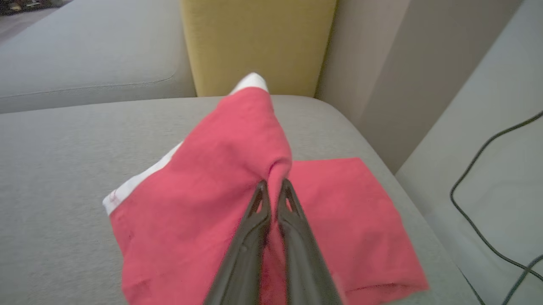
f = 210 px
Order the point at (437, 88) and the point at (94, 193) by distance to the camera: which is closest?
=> the point at (94, 193)
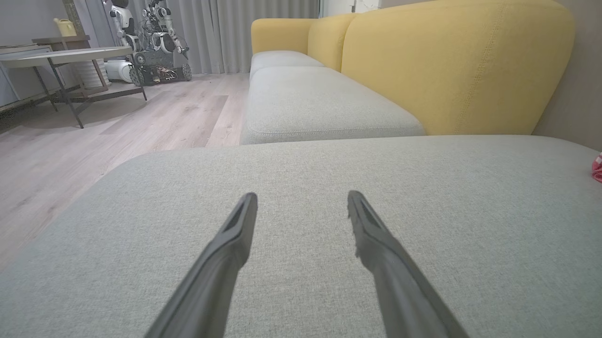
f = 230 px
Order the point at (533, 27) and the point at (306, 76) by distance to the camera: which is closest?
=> the point at (533, 27)
